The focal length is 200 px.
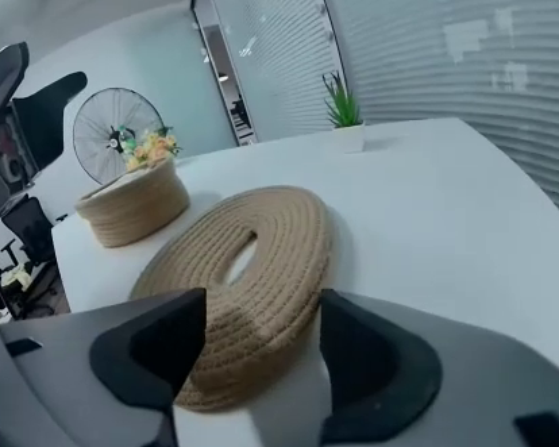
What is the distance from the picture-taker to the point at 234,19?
0.898 metres

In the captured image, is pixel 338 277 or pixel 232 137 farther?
pixel 232 137

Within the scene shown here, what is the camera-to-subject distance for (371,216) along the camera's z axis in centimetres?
17.8

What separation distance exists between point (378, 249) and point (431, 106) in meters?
0.499

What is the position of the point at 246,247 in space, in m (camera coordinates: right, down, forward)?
(-0.030, 0.023, 0.187)

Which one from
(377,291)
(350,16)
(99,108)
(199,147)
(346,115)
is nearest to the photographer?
(377,291)

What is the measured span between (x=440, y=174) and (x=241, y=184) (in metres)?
0.283

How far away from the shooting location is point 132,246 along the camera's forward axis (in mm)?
248

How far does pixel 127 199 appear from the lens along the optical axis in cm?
22.6

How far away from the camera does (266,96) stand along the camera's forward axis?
109.7cm

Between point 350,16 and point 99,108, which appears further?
point 99,108

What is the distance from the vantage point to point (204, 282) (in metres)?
0.149

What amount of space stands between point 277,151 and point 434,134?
1.061ft

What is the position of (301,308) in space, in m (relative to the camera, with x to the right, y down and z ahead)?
(0.012, 0.046, 0.109)

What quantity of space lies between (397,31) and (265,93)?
0.921 m

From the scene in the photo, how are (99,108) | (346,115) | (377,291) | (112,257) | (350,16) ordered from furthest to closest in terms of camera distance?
(99,108), (350,16), (346,115), (112,257), (377,291)

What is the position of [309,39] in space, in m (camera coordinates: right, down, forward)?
(0.131, -0.680, 0.577)

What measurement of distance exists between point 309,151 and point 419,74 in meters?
0.365

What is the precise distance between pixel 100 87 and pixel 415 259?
282.8 centimetres

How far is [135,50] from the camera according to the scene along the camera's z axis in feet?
4.612

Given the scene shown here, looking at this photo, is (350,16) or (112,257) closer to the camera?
(112,257)

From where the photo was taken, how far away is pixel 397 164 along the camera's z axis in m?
0.244

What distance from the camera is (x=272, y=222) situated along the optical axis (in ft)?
0.611
